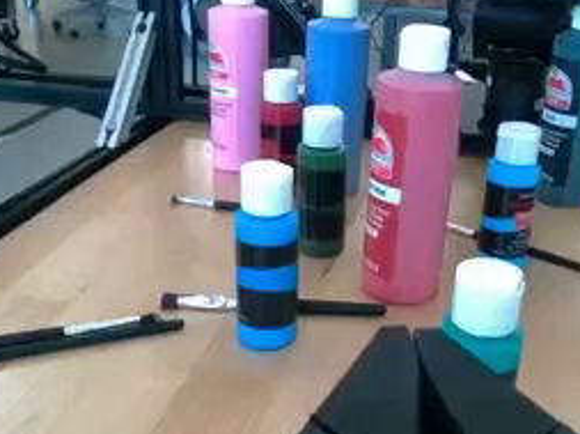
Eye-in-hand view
<question>If I put my fingers on the right side of the pink-red bottle at (420, 93), from the camera's view, are they between the pink-red bottle at (420, 93) and the blue bottle at (267, 219)?</question>
<answer>No.</answer>
<question>Moving a pointer leftward across the image, is the pink-red bottle at (420, 93) reached after the green bottle at (322, 125)?</question>
<answer>No.</answer>
